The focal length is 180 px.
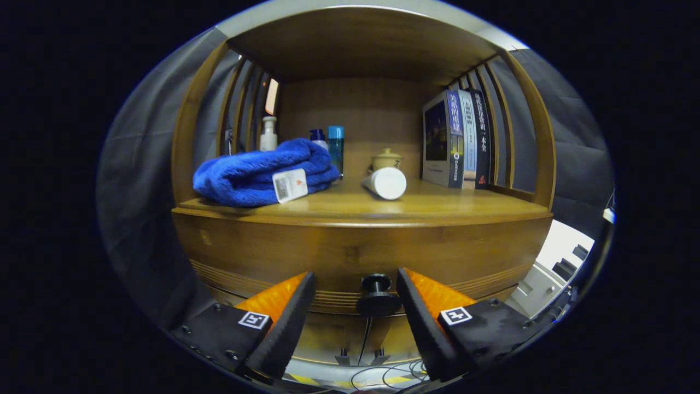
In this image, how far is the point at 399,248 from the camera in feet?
0.504

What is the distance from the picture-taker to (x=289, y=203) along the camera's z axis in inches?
7.61

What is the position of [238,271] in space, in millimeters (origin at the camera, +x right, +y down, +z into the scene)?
(-142, 94, 171)

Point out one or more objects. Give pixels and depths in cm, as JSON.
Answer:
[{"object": "folded blue towel", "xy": [257, 175], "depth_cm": 16.8}, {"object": "white pump bottle", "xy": [268, 133], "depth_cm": 38.8}, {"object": "small lidded pot", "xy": [386, 158], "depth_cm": 40.9}, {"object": "blue-capped bottle", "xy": [336, 145], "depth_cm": 40.6}, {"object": "round black knob", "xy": [377, 295], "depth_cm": 13.1}, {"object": "countertop", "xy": [437, 205], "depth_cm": 19.0}]

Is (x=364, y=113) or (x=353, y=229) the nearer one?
(x=353, y=229)

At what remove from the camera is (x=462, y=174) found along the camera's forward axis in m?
0.317

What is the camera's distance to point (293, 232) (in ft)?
0.503

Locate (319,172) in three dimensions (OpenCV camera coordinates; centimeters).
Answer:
(-5.1, -5.3, 25.1)

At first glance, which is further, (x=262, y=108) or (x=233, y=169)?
(x=262, y=108)

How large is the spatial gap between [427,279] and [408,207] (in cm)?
9.0

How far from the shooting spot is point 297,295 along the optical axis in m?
0.105

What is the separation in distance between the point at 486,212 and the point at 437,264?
0.085m

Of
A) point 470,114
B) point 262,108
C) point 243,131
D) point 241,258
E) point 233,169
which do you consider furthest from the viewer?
point 262,108

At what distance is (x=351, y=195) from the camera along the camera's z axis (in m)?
0.242

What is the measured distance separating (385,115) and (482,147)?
1.006 ft

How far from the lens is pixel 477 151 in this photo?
0.986 ft

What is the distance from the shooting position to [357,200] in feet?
0.703

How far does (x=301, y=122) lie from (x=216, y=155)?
0.319 meters
